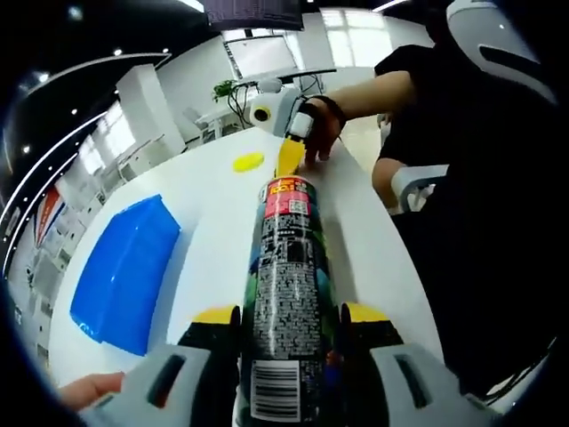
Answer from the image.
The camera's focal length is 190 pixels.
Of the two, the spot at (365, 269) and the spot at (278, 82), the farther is the spot at (278, 82).
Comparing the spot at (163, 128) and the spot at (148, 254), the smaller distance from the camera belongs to the spot at (148, 254).
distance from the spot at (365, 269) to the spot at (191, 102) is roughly 5.0 meters
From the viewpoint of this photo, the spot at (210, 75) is 3.1 meters away.
